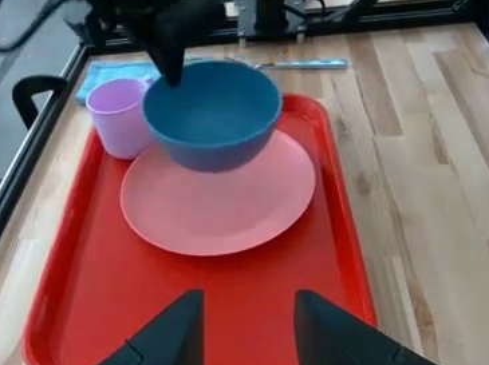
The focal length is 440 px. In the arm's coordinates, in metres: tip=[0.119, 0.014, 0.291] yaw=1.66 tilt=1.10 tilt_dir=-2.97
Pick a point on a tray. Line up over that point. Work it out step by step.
Tray: pixel (113, 278)
Where the gripper would land: below the picture
Gap right in the picture ≈ -0.174 m
Gap up in the picture ≈ 0.241 m
Picture right, in the arm's axes = (cos(yaw), sin(yaw)) = (cos(1.66), sin(1.66)) = (-0.089, 0.996)
Picture up, in the arm's axes = (-sin(yaw), cos(yaw)) = (-0.996, -0.089)
Move = gap right × picture right + gap up × picture up = -0.174 × (-0.089, 0.996) + 0.241 × (-0.996, -0.089) = (-0.225, -0.195) m
Goal = tip + move = (0.119, 0.014) + (-0.225, -0.195) = (-0.106, -0.181) m
Length of the move = √((-0.225)² + (-0.195)²) = 0.298 m
Lined up before moving (within 0.02 m)? 0.298 ≥ 0.02, so no
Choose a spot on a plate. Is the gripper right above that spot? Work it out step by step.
Plate: pixel (200, 213)
Where the gripper would land: below the picture
Gap right in the picture ≈ -0.073 m
Gap up in the picture ≈ 0.327 m
Picture right, in the arm's axes = (cos(yaw), sin(yaw)) = (cos(1.66), sin(1.66)) = (-0.089, 0.996)
Picture up, in the arm's axes = (-sin(yaw), cos(yaw)) = (-0.996, -0.089)
Move = gap right × picture right + gap up × picture up = -0.073 × (-0.089, 0.996) + 0.327 × (-0.996, -0.089) = (-0.319, -0.102) m
Goal = tip + move = (0.119, 0.014) + (-0.319, -0.102) = (-0.200, -0.088) m
Length of the move = √((-0.319)² + (-0.102)²) = 0.335 m
Lined up (within 0.02 m)? 0.335 ≥ 0.02, so no
